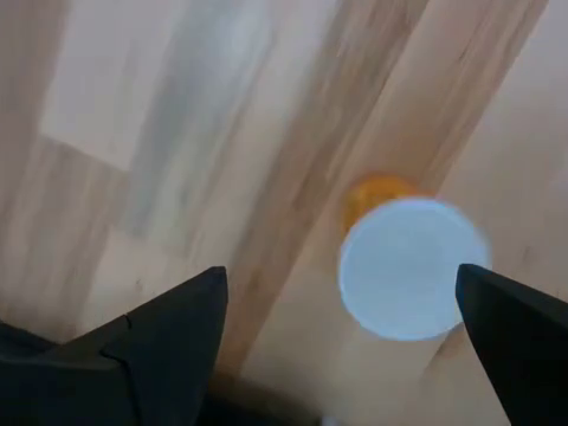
lateral move to align with the white cap at (412,266) (m) ... right 0.021
measured depth of the white cap at (412,266) (m) ... 0.113
